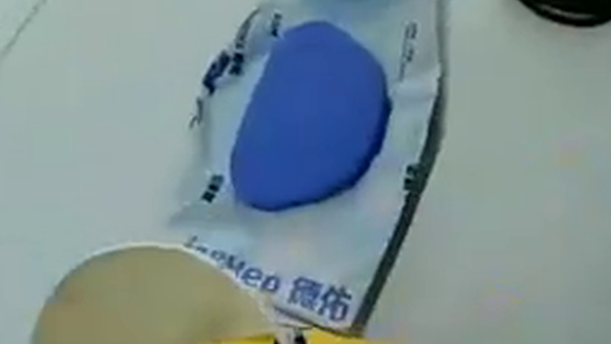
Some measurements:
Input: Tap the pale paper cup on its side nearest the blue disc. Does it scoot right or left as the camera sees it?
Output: Left.
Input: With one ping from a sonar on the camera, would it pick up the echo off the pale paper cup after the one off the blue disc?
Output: No.
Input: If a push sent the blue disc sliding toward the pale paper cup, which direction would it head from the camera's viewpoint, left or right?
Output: Left.
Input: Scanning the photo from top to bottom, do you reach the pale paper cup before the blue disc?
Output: No.
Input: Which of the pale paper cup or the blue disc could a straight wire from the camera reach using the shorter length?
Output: The pale paper cup.
